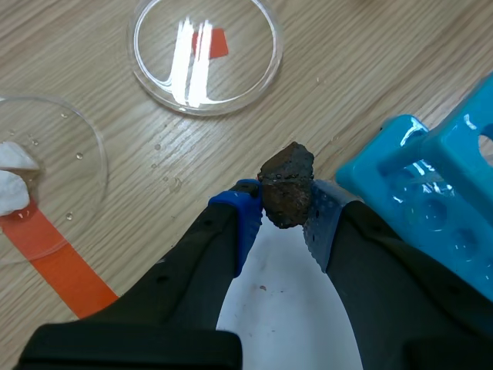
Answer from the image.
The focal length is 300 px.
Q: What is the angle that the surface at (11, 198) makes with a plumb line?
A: 59°
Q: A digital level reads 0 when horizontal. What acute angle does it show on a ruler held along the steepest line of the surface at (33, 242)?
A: 1°
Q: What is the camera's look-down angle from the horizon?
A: 77°
